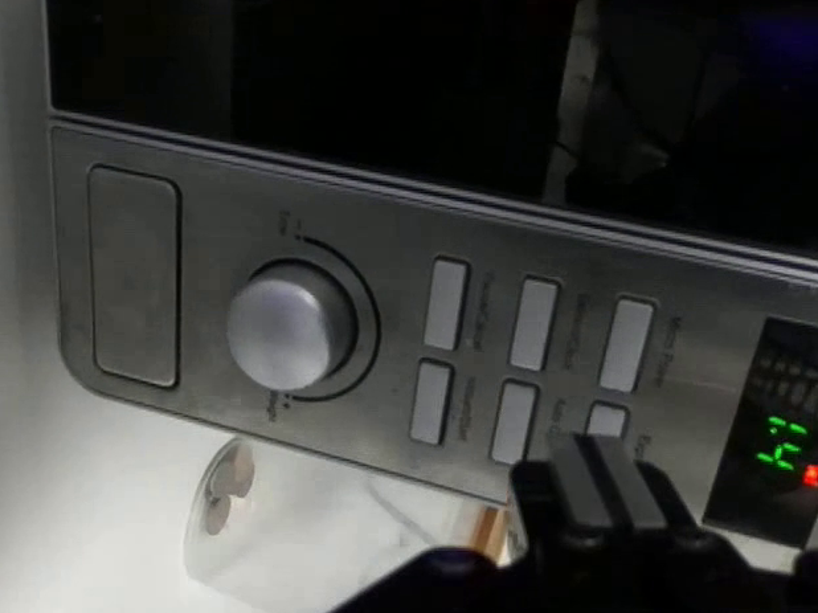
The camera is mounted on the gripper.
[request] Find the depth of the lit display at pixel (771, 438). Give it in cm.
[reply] 21.7cm
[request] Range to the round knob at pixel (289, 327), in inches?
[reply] 9.4in
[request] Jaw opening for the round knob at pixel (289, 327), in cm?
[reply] 3.1cm
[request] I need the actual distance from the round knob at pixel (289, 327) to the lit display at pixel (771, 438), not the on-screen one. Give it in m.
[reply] 0.116m
